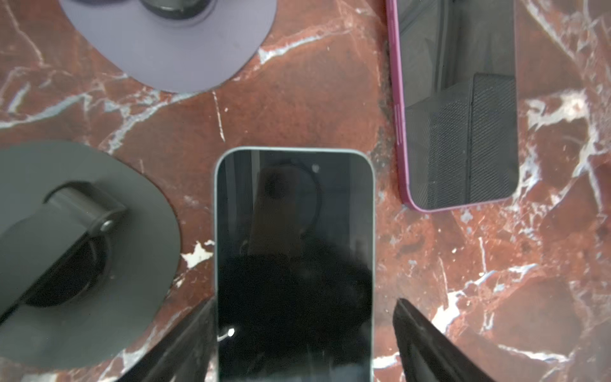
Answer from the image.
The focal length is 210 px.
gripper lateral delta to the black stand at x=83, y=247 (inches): 3.3 to the left
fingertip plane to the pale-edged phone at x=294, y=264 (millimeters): 9
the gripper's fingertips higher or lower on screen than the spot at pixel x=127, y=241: lower
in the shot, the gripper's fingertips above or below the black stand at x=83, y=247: below
